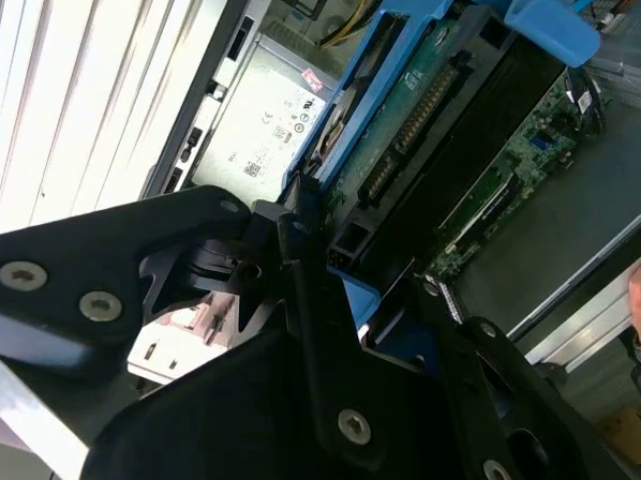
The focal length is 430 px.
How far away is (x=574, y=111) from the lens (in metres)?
0.429

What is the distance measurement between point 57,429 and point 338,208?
0.303 feet

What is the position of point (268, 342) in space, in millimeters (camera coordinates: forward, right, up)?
(83, -10, -20)

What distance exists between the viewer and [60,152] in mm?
468

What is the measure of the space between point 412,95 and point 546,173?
0.420 metres

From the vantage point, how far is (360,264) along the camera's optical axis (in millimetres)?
129

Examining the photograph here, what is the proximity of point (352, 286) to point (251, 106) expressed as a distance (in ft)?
0.668

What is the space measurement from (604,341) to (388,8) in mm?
659

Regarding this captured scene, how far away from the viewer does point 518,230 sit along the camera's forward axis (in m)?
0.474

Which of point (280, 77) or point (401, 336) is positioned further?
point (280, 77)

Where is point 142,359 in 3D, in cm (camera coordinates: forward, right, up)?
(63.9, -27.1, -18.2)

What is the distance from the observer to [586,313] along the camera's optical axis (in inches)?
23.89

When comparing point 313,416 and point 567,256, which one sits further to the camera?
point 567,256

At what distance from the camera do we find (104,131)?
17.97 inches

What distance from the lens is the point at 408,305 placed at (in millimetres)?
122

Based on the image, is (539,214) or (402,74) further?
(539,214)

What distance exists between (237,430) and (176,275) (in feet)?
0.171

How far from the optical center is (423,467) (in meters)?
0.071

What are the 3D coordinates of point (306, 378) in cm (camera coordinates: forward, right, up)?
(7.2, -0.2, -2.4)

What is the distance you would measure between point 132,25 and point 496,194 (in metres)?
0.387

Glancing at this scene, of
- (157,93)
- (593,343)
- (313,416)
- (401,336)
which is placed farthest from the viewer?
(593,343)

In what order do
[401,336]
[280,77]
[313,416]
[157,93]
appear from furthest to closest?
1. [157,93]
2. [280,77]
3. [401,336]
4. [313,416]

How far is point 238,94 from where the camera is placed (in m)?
0.285
